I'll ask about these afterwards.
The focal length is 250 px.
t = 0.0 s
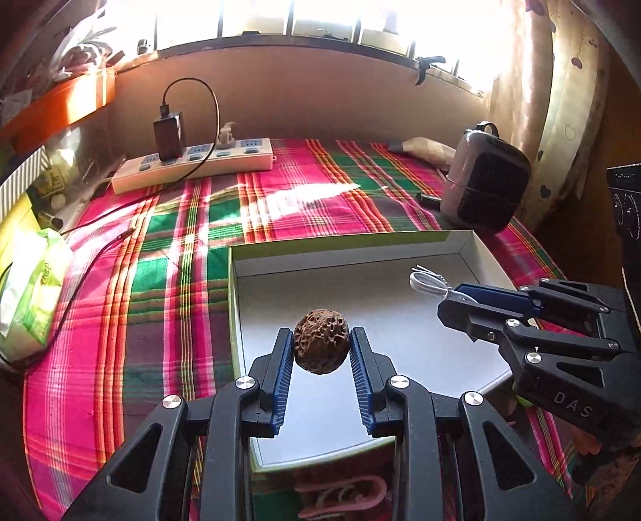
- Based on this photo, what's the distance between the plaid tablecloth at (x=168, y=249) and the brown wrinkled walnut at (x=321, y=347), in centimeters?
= 18.7
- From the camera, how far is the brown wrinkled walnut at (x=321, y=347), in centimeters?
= 10.5
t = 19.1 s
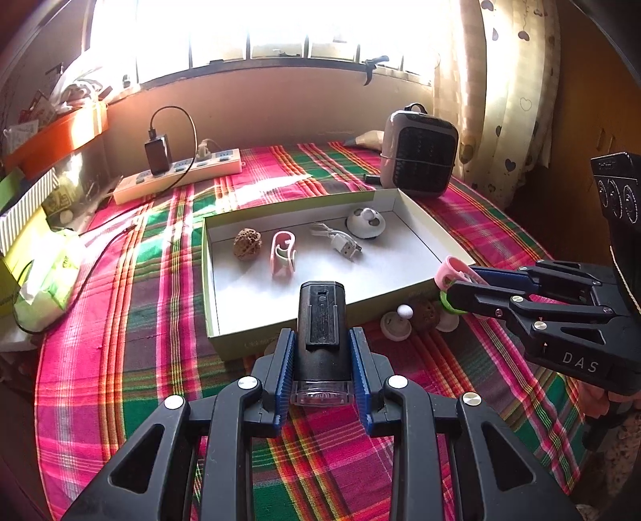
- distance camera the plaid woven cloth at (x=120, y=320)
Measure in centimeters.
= 17.8
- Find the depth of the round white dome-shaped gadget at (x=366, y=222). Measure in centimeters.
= 26.7
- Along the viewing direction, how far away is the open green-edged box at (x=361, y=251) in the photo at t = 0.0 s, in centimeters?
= 20.9
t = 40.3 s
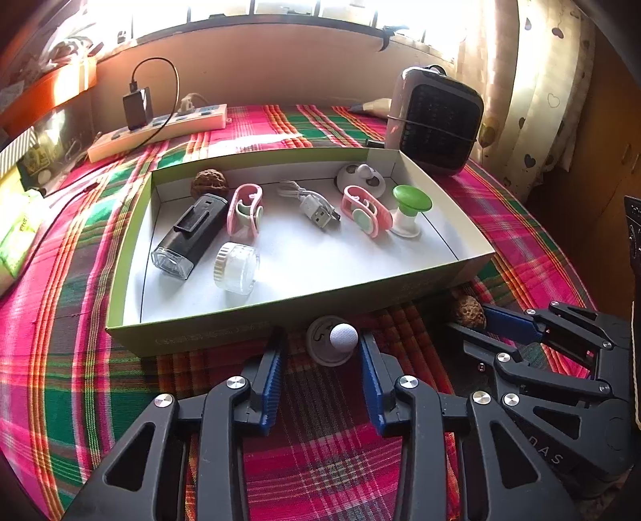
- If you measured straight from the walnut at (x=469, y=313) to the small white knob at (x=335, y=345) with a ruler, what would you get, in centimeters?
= 8.4
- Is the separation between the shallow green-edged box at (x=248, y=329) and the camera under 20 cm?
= yep
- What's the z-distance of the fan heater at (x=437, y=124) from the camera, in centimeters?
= 22.7
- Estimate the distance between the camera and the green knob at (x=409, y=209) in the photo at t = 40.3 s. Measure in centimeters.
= 17.6
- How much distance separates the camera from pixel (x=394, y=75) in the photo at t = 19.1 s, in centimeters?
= 50.4
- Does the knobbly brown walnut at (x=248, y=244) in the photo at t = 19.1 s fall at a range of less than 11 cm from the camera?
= nope
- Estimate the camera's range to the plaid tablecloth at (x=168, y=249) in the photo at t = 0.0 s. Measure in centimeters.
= 20.7
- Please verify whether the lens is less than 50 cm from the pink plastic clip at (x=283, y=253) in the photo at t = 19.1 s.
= yep
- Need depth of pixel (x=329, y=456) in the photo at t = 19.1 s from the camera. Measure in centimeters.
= 12.6
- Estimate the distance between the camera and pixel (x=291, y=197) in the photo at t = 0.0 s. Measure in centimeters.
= 28.1
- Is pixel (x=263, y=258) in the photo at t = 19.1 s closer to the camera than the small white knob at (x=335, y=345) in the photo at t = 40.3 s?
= nope
